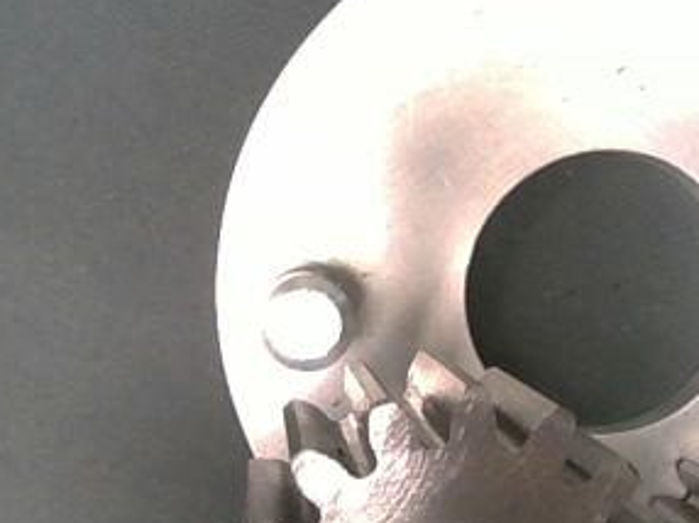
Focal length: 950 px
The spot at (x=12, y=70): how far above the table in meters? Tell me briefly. It's 0.000 m up.
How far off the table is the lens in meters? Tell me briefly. The camera is at 0.169 m.
